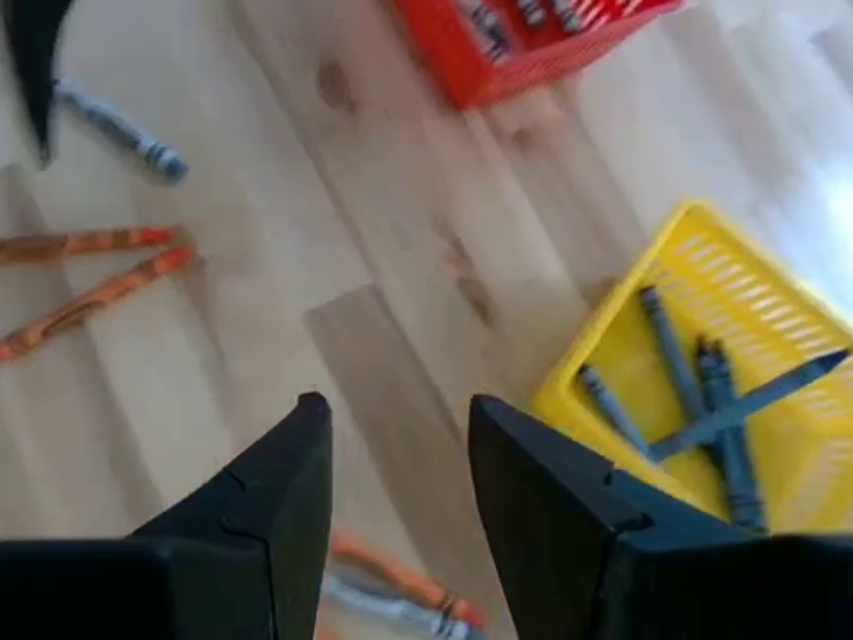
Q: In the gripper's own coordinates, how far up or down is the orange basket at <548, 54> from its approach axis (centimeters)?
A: The up/down move of the end effector in its own frame that lines it up with the orange basket at <548, 54> is 7.8 cm up.
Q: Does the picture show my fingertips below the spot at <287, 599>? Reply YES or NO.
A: NO.
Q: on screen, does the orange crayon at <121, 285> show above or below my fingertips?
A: The orange crayon at <121, 285> appears above the fingertips in the frame.
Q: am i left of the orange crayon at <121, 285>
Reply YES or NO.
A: NO
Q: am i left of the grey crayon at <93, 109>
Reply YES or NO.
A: NO
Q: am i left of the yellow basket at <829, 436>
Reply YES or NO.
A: YES
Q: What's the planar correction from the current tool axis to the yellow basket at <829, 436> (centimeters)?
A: Go 22.1 cm to the right and 9.5 cm down.
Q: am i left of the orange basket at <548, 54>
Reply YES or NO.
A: YES
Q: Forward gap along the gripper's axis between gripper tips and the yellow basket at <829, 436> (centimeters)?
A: That'd be 14.6 cm.
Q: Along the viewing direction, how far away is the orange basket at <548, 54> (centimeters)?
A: It's 25.5 cm away.
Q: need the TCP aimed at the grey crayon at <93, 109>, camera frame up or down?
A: Needs to go up.
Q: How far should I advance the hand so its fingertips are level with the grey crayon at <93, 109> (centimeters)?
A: About 19.1 cm, forward only.
